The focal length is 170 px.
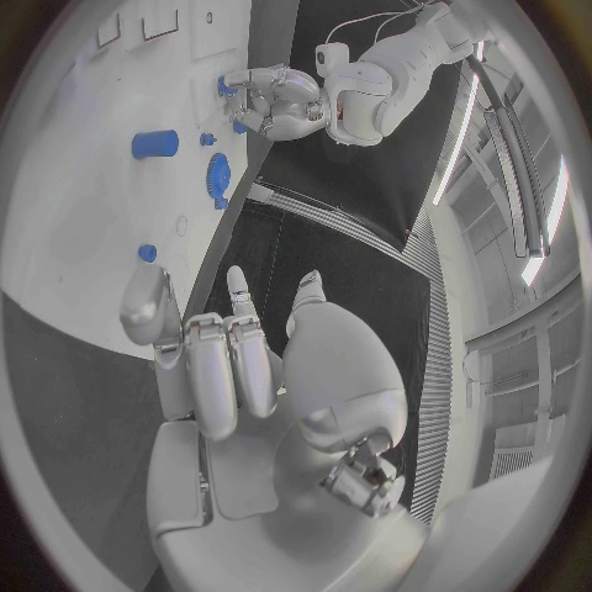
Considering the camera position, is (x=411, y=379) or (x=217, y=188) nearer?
(x=217, y=188)

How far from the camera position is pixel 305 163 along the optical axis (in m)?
0.91

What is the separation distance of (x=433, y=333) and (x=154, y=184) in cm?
147.1

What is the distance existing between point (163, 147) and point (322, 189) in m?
1.06

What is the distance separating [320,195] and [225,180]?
89.4 cm

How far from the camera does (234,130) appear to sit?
0.815 ft

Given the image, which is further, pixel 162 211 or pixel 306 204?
pixel 306 204

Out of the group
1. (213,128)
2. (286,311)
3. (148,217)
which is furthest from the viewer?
(286,311)

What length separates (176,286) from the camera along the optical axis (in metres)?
0.21

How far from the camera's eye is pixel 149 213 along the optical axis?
0.387 ft

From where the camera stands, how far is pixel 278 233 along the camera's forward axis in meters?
0.86

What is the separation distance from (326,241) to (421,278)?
723 millimetres

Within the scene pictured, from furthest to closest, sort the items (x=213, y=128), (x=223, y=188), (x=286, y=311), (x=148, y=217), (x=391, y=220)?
(x=391, y=220)
(x=286, y=311)
(x=223, y=188)
(x=213, y=128)
(x=148, y=217)

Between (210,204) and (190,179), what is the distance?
0.07m

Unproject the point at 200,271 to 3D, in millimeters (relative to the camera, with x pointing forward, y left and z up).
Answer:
(298, 175, 37)

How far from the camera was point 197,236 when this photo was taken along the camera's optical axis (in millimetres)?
244

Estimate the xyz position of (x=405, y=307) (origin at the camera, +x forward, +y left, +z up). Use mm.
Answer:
(875, -704, -61)

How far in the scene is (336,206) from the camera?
103.0cm

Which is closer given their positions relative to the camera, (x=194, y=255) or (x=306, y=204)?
(x=194, y=255)

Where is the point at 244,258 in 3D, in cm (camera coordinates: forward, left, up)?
(81.8, 22.7, 15.0)

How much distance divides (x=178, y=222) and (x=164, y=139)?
12.3 cm

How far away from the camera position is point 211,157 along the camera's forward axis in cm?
21.3

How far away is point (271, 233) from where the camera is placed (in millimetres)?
856
